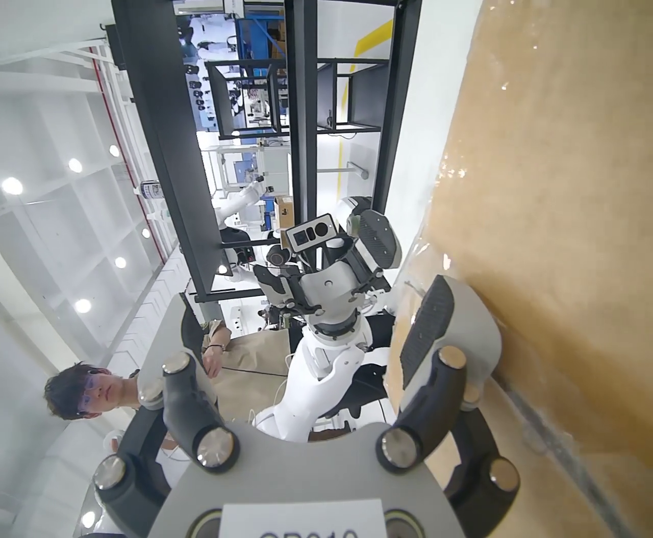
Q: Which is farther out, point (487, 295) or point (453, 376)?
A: I'd go with point (487, 295).
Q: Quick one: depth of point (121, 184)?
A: That's 4345 millimetres.
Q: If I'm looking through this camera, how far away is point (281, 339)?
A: It's 833 millimetres away.
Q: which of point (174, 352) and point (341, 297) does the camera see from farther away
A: point (341, 297)
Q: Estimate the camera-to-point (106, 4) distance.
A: Roughly 2010 millimetres.
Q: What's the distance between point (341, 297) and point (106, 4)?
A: The distance is about 3659 millimetres.
